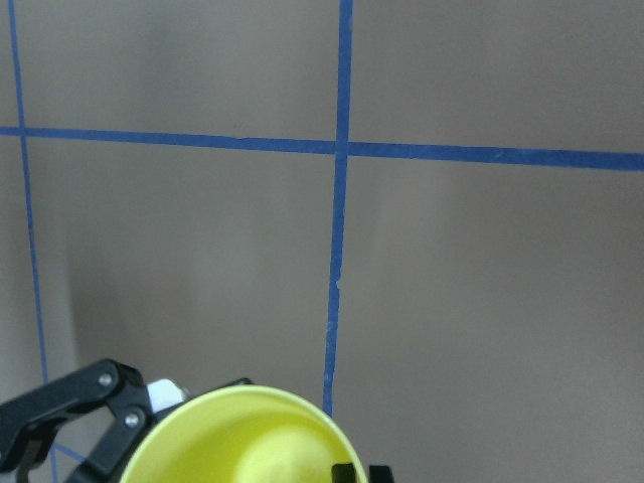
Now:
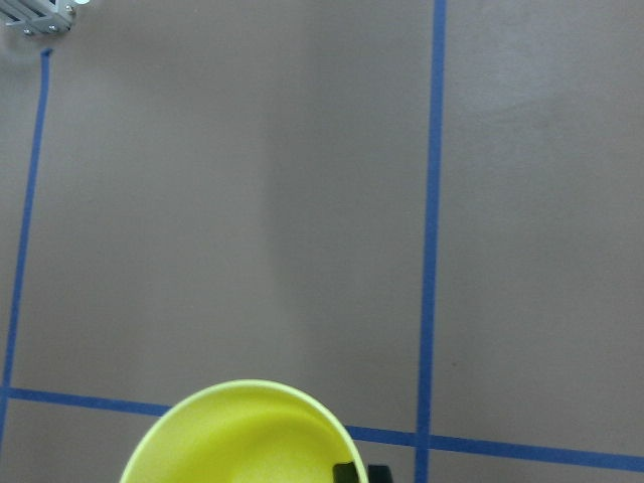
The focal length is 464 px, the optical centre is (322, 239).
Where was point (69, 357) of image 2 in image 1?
[464, 94]
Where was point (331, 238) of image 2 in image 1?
out of view
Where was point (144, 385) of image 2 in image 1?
[605, 126]
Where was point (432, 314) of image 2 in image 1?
out of view
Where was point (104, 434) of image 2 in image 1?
[528, 198]
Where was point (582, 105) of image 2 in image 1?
out of view
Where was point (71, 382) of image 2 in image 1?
[469, 130]
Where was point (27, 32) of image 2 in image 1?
out of view
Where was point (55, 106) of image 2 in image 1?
out of view
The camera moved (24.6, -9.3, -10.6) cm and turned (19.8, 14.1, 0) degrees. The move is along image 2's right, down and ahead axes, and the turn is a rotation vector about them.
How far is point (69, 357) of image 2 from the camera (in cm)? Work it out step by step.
Same point in image 1: (464, 94)
Lens distortion: small
Without the rotation = (464, 94) rotated by (-19.8, -14.1, 0) degrees = (341, 262)
Parallax in x = 341 − 69 = 272 px
Pixels from centre = 341 − 322 = 19 px
Depth = (focal length × move right − pixels from centre × move ahead) / parallax = (464 × 24.6 − 19 × (-10.6)) / 272 = (11414.4 − (-201.4)) / 272 = 11615.8 / 272 = 42.7 cm
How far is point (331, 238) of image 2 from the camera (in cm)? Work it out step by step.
Same point in image 1: out of view, so can't triangulate
Depth ≈ 38.4 cm
